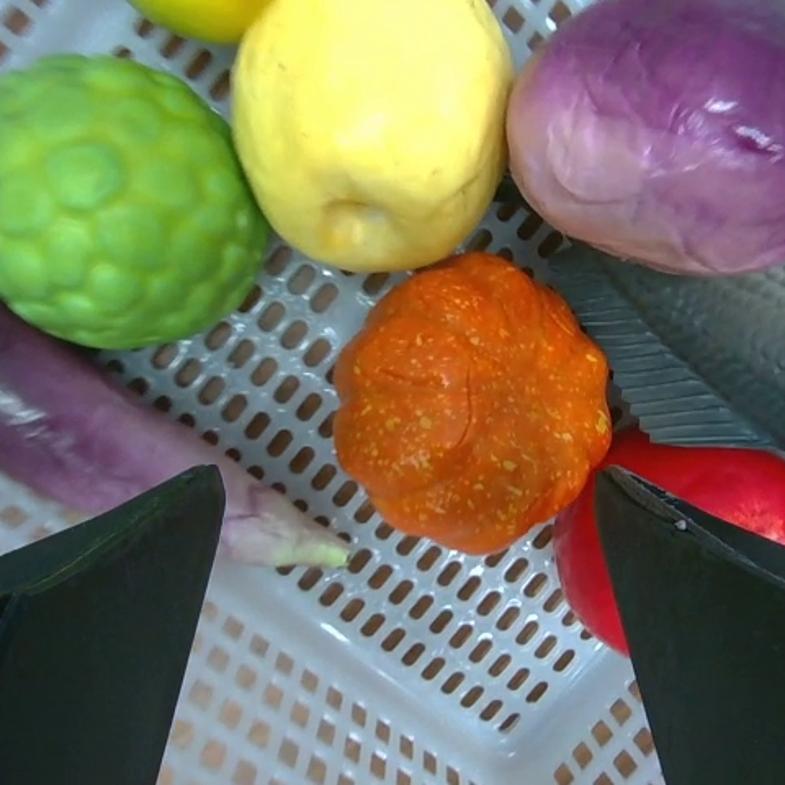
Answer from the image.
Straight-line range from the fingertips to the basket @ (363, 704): 11 cm.
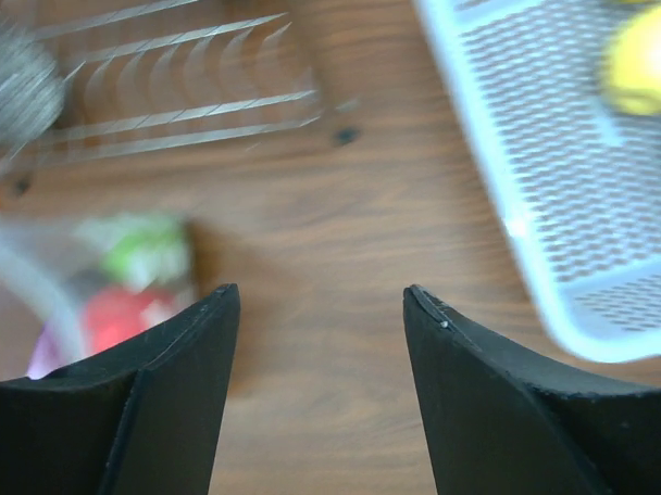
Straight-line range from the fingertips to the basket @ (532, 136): 33 cm.
